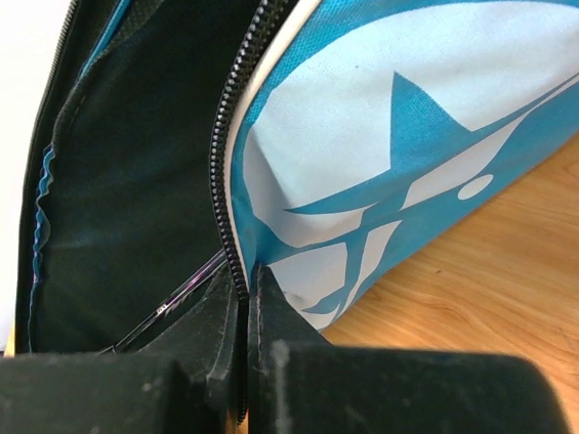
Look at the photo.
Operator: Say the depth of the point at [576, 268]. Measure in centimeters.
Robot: approximately 19.8 centimeters
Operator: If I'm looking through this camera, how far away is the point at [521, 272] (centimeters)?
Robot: approximately 21.2 centimeters
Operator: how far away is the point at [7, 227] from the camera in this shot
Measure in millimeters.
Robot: approximately 727 millimeters
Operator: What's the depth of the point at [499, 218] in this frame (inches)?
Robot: approximately 8.8 inches
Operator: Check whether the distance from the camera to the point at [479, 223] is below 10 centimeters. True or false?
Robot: false
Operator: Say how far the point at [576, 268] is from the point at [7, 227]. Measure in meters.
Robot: approximately 0.815 meters
